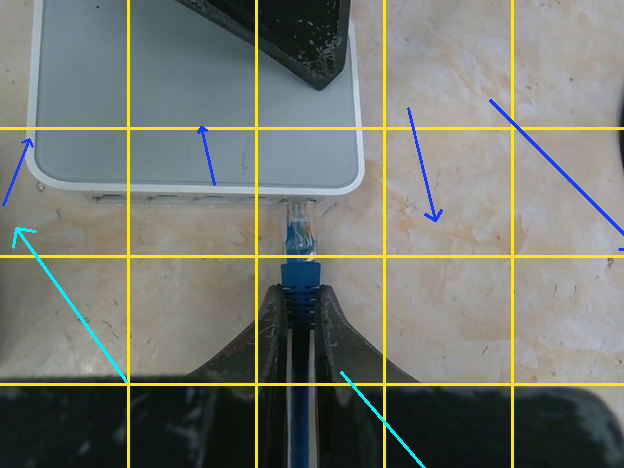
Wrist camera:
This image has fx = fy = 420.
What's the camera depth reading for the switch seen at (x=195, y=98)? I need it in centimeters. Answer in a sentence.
Seen from the camera, the switch seen at (x=195, y=98) lies at a depth of 13.5 centimeters.

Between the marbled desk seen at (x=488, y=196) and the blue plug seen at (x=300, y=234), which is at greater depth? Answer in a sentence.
Of the marbled desk seen at (x=488, y=196) and the blue plug seen at (x=300, y=234), the more distant from the viewpoint is the marbled desk.

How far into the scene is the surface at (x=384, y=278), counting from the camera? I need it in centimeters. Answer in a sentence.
The photo places the surface at (x=384, y=278) at a depth of 16.5 centimeters.

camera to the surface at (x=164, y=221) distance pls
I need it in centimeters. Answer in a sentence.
From the viewpoint of this photo, the surface at (x=164, y=221) is 14.7 centimeters away.

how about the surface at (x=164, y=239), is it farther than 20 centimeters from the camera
No.

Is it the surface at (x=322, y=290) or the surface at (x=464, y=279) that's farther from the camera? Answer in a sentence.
Of the surface at (x=322, y=290) and the surface at (x=464, y=279), the more remote from the camera is the surface at (x=464, y=279).

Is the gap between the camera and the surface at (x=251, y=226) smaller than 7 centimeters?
No.

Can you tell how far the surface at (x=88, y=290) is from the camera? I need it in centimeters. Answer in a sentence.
From the viewpoint of this photo, the surface at (x=88, y=290) is 13.7 centimeters away.

